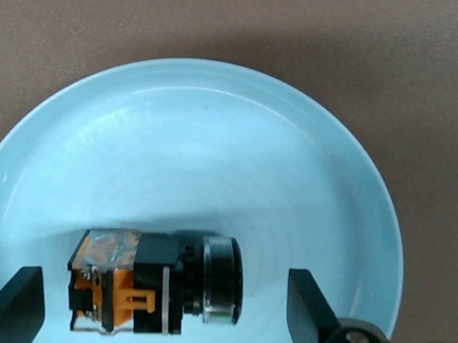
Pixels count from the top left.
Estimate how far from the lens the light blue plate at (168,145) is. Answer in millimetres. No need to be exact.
About 175 mm.
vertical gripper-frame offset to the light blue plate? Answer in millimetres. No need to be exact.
Up: 56 mm.
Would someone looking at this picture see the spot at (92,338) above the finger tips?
No.
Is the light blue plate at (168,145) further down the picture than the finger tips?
No.
